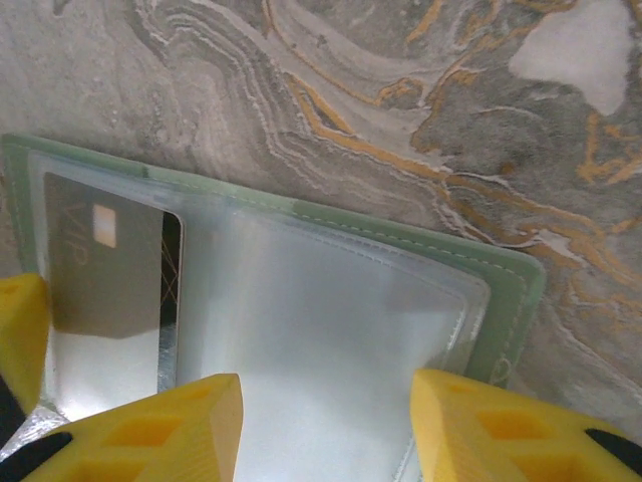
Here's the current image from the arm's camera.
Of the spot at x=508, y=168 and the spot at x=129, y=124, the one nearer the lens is the spot at x=508, y=168.
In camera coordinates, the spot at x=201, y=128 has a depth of 10.5 cm.
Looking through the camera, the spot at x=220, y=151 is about 10.5 cm away.
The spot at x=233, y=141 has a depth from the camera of 10.2 cm.
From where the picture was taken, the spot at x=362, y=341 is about 9.9 cm away.
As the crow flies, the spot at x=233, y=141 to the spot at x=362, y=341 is 6.2 cm.
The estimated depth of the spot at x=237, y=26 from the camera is 9.5 cm.
